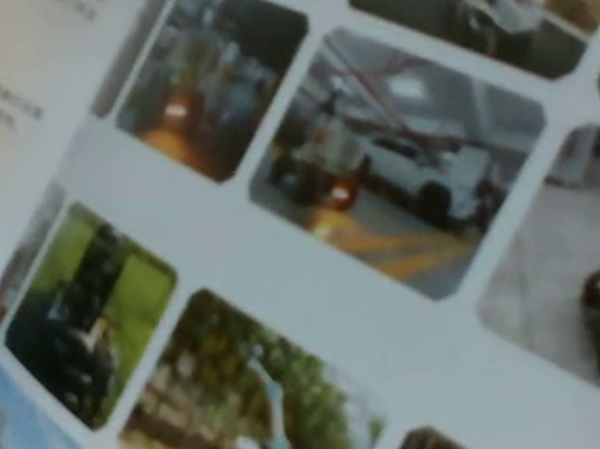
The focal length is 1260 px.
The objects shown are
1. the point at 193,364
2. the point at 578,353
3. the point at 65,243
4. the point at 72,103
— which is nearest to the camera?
the point at 578,353

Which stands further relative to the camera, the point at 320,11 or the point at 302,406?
the point at 320,11

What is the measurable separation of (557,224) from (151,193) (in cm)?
7.4

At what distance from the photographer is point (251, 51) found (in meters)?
0.20

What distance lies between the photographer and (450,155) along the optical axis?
176 mm

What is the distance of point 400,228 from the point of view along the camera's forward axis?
17.6 centimetres

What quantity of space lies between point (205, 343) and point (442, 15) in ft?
0.19

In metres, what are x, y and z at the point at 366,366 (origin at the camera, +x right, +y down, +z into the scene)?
(0.009, 0.019, 0.172)

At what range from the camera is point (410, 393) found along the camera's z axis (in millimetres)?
167

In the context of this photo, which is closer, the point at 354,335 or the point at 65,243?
the point at 354,335

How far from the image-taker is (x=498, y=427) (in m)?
0.16

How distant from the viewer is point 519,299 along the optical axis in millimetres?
163

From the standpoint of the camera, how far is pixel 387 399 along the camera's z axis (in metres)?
0.17

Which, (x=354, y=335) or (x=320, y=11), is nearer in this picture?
(x=354, y=335)

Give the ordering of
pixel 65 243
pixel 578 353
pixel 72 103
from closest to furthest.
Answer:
pixel 578 353, pixel 65 243, pixel 72 103

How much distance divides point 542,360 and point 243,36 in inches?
3.11

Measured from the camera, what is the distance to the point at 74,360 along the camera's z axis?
0.21 m

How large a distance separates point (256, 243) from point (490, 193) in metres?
0.04

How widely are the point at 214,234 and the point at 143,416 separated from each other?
0.03 metres

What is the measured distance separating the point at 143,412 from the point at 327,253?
0.04m

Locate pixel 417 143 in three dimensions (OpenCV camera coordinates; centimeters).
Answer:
(1.6, -1.1, 17.9)

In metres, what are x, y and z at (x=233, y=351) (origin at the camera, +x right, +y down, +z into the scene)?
(-0.010, 0.019, 0.186)

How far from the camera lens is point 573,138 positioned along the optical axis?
0.17 meters
